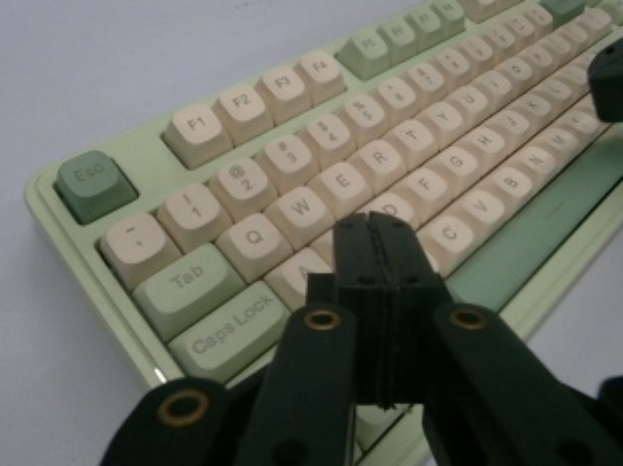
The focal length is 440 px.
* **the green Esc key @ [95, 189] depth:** 131 mm.
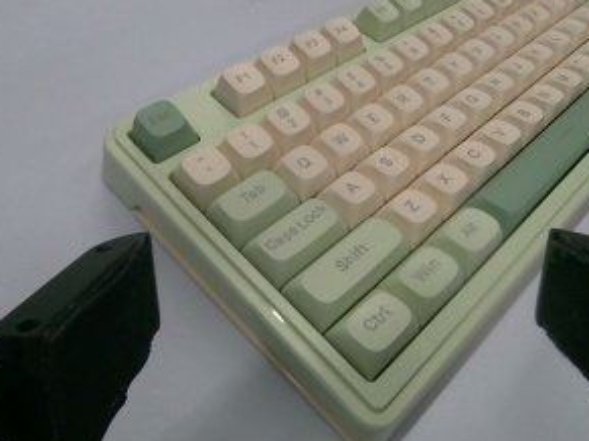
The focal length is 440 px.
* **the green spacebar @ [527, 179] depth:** 161 mm.
